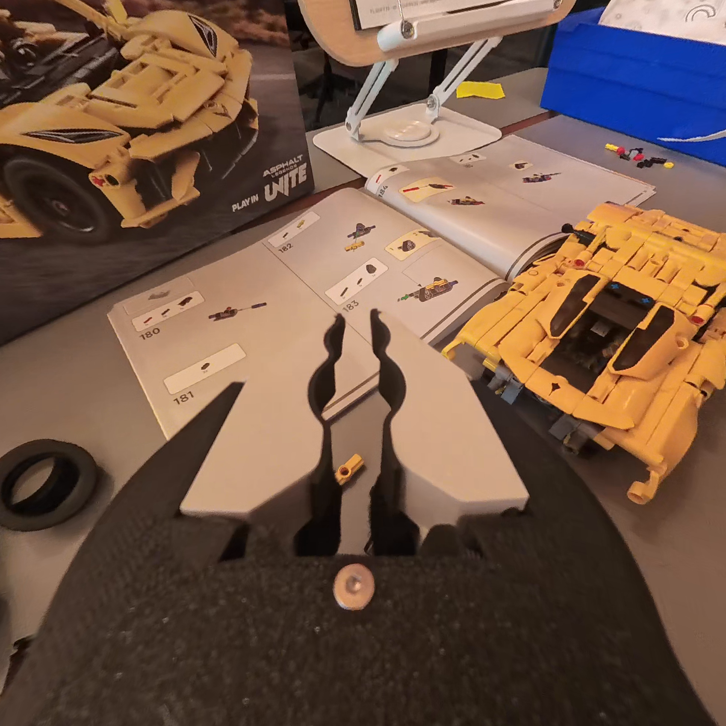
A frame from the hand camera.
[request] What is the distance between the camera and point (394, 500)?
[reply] 77 millimetres.
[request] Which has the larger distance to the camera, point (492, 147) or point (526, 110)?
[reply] Point (526, 110).
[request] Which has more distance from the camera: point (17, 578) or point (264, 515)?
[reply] Point (17, 578).
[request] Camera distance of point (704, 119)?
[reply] 383 millimetres.
